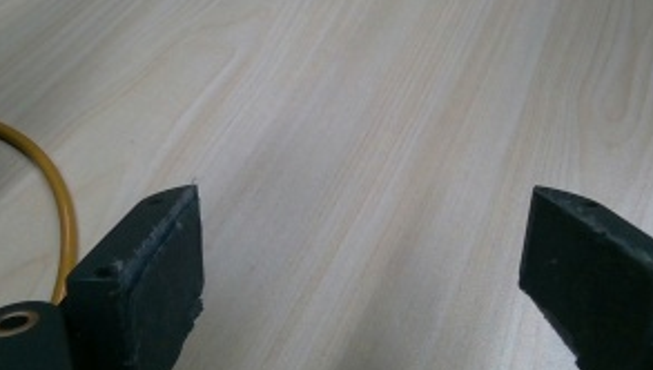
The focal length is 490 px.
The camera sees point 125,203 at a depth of 176 mm.
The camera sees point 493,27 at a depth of 227 mm.
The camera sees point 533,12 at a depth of 233 mm.
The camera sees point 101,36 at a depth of 222 mm.
